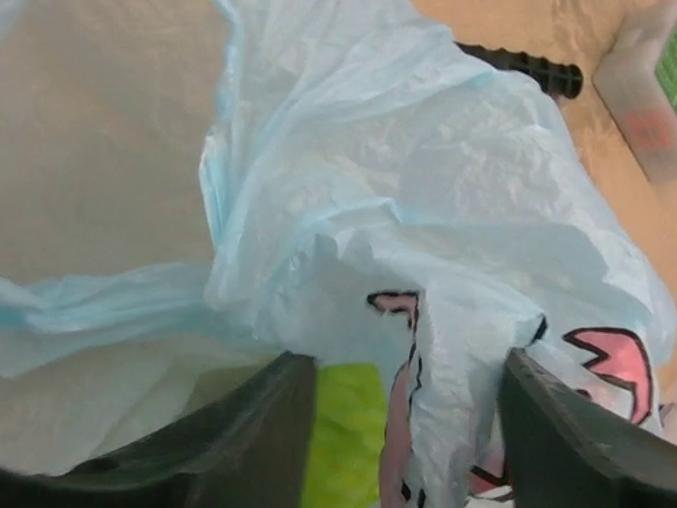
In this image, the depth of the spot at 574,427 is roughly 8.5 centimetres.
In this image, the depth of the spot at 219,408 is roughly 10.2 centimetres.
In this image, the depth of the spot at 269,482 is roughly 9.8 centimetres.
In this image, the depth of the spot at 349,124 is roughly 14.1 centimetres.
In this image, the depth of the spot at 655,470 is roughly 6.7 centimetres.
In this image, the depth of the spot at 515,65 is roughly 34.5 centimetres.
